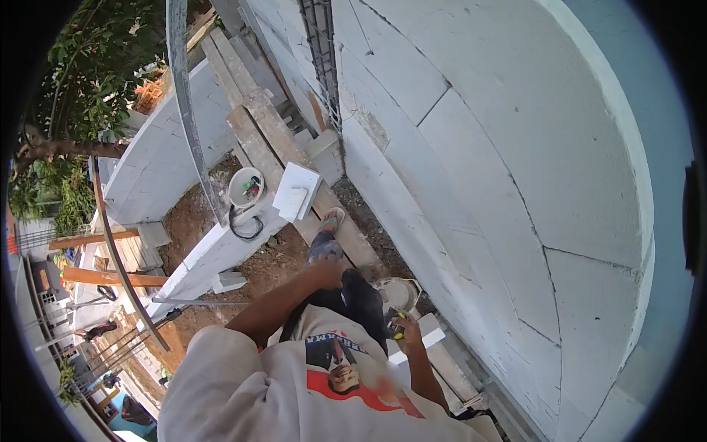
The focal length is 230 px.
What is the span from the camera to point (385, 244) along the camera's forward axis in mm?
3037

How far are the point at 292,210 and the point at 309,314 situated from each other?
77.3 centimetres

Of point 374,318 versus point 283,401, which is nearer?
point 283,401

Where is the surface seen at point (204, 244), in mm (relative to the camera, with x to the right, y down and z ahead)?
(-1135, 187, 1436)

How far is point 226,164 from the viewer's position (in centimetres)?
304.6

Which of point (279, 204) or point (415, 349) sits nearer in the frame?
point (415, 349)

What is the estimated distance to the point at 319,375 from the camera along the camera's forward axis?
25.4 cm

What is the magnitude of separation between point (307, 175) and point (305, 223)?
0.986 feet

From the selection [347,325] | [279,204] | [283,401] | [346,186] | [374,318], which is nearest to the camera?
[283,401]

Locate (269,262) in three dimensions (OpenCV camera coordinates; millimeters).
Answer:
(-1265, 643, 3187)

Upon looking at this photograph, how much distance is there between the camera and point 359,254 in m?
1.323

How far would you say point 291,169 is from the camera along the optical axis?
114.4 centimetres

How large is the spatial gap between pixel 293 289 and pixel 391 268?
2753mm

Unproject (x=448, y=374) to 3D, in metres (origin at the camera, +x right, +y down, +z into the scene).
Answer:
(0.768, 1.274, 1.433)

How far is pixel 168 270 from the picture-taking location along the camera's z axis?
3.136m

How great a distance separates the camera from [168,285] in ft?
4.868

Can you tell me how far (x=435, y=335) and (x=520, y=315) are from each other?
0.841 meters

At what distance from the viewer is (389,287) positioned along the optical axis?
1.251 metres

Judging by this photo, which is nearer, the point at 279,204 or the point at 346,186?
the point at 279,204

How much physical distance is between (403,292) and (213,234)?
134.1 cm

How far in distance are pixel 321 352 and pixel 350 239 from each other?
100.9cm

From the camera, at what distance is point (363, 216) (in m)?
3.022

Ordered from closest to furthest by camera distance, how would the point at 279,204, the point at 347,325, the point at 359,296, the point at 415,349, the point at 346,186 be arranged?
1. the point at 347,325
2. the point at 415,349
3. the point at 359,296
4. the point at 279,204
5. the point at 346,186
